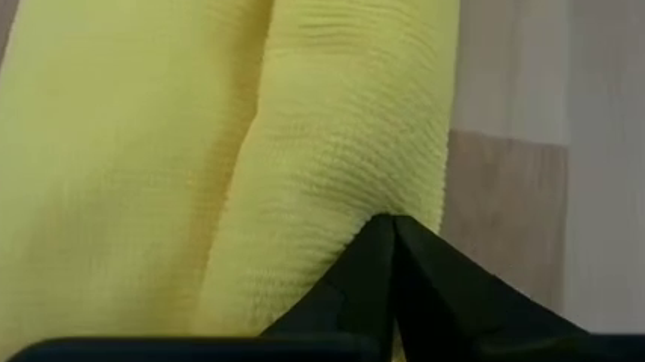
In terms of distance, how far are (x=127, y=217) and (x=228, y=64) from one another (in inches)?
1.57

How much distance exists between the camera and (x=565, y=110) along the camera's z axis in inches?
4.97

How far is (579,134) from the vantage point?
125 millimetres

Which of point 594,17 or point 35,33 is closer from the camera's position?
point 35,33

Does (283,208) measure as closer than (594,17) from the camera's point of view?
Yes

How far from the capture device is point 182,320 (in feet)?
0.334

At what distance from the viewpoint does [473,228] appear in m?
0.121

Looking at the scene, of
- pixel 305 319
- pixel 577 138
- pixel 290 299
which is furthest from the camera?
pixel 577 138

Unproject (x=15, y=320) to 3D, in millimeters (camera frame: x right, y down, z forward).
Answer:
(-59, 27, 97)

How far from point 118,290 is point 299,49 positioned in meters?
0.060

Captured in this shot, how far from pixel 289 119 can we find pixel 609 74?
0.302ft

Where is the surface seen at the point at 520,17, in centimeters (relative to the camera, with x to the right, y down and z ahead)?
(5.5, -4.5, 13.0)

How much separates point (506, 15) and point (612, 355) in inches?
4.59

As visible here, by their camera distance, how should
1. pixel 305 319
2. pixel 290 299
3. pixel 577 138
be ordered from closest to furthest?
1. pixel 305 319
2. pixel 290 299
3. pixel 577 138

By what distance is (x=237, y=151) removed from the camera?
0.107 metres

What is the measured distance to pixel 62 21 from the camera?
0.109 m

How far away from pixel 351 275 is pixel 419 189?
0.031 meters

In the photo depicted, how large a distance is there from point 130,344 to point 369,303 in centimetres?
3.7

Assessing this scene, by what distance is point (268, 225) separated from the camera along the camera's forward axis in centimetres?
9.1

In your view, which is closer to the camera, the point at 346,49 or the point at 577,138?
the point at 346,49

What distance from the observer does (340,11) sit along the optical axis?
9.8 cm

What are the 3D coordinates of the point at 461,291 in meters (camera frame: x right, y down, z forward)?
(0.020, 0.016, 0.069)

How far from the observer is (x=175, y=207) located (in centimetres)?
10.3
